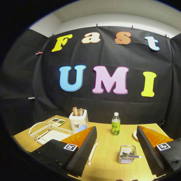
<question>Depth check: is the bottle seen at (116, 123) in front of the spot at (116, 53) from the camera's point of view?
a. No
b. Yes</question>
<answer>b</answer>
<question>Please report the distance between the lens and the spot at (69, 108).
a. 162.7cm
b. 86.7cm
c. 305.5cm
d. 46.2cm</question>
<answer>b</answer>
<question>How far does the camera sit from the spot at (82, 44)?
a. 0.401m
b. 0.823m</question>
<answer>b</answer>
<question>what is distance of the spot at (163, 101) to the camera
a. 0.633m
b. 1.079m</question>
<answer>a</answer>
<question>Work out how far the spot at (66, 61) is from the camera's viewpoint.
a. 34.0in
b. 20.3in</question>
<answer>a</answer>
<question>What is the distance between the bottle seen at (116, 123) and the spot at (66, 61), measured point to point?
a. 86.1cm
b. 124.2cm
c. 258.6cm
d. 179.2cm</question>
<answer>a</answer>
